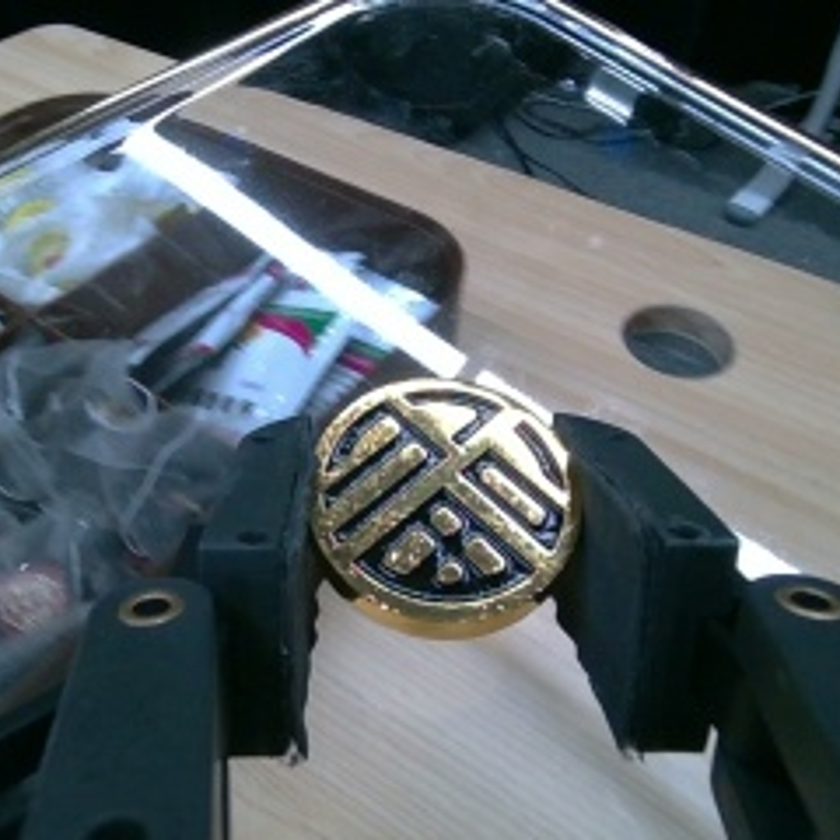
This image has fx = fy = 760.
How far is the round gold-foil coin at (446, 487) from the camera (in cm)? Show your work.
Actual size ≈ 3.1 cm
Endpoints: (446, 383), (446, 635)
Size in the image = 635 − 383 = 252 px
Depth = focal length × actual size / size in the image = 760 × 3.1 / 252 = 9.3 cm
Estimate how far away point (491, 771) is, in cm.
22.2
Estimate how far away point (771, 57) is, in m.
1.90
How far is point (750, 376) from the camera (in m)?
0.33
